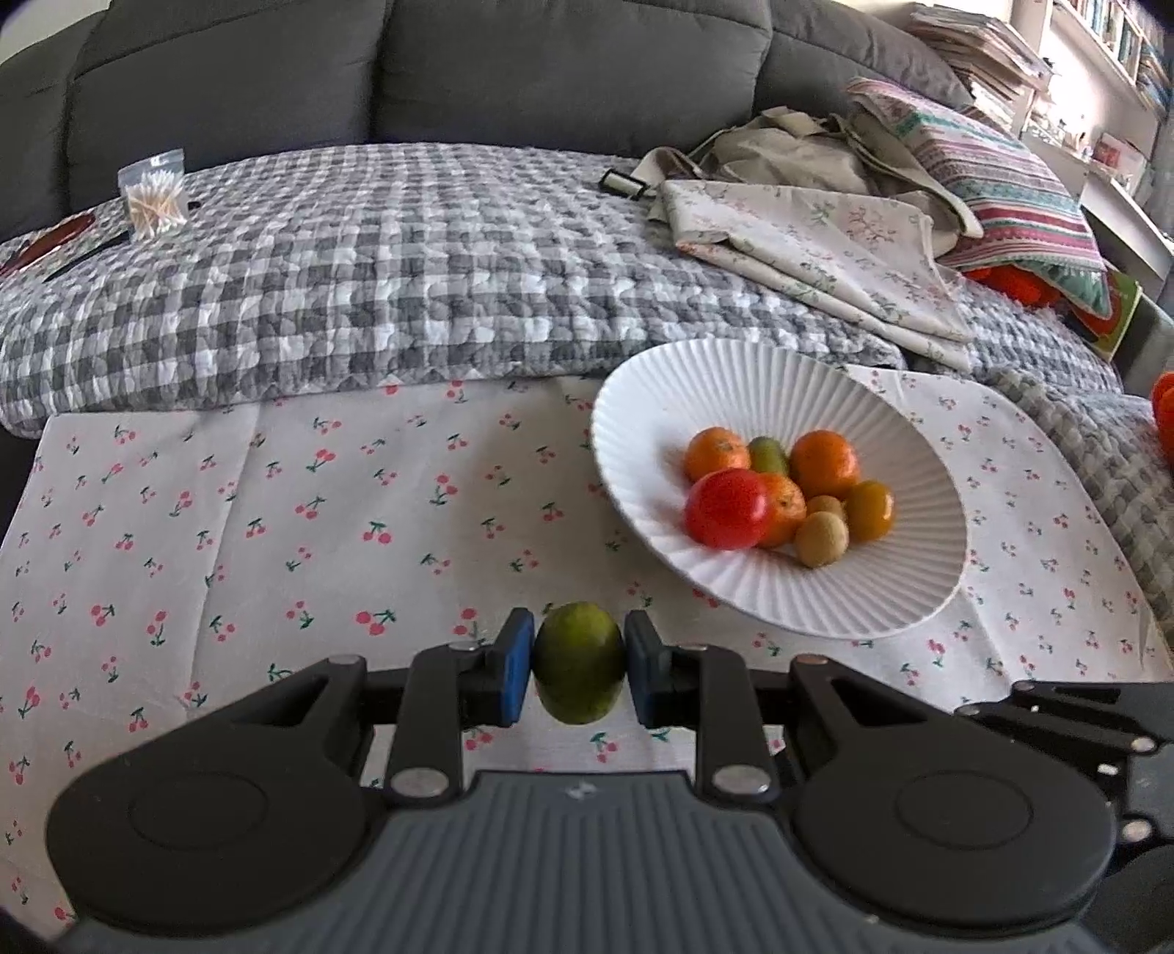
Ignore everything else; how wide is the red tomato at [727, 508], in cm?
Roughly 3.7 centimetres.
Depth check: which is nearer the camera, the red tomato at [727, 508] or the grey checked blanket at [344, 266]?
The red tomato is closest.
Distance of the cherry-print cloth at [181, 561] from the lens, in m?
Roughly 0.222 metres.
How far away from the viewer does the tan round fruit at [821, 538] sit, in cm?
The tan round fruit at [821, 538] sits about 23.4 centimetres away.
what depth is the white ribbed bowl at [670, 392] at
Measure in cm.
The depth is 30.9 centimetres.
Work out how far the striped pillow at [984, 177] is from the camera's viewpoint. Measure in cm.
Somewhere near 45.6 centimetres.
